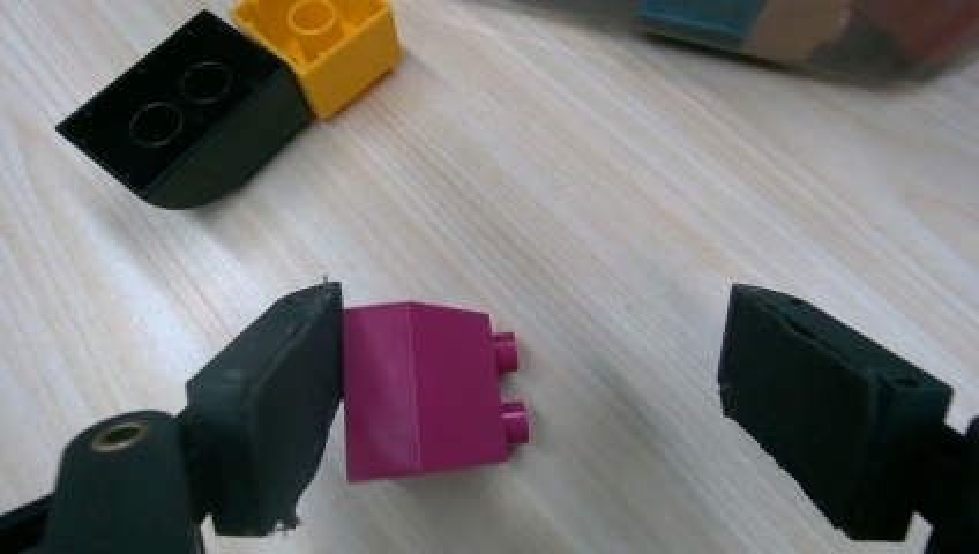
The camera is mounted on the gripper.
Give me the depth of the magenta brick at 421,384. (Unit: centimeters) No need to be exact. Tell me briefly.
The distance between the lens and the magenta brick at 421,384 is 10 cm.
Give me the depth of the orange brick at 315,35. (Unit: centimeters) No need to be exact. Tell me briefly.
The distance between the lens and the orange brick at 315,35 is 13 cm.
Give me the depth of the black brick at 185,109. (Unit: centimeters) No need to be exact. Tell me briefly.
The distance between the lens and the black brick at 185,109 is 13 cm.
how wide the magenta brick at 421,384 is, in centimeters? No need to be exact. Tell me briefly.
The width across the magenta brick at 421,384 works out to 3 cm.
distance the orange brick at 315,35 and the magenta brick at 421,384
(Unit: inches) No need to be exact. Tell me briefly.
Straight-line distance, the orange brick at 315,35 to the magenta brick at 421,384: 4 in.
